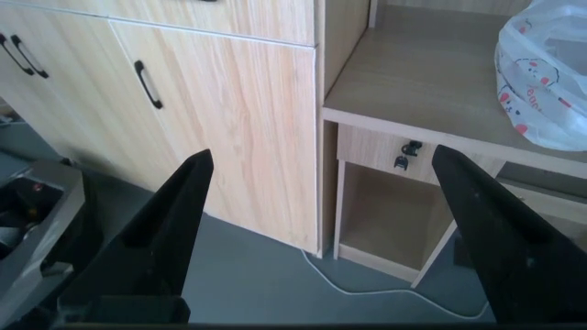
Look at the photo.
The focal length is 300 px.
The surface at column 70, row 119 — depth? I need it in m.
I'd estimate 0.965 m.
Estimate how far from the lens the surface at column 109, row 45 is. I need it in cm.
Roughly 63.7 cm from the viewpoint.
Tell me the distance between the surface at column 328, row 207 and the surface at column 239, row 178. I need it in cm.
approx 26.2 cm
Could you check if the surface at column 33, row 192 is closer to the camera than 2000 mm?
yep
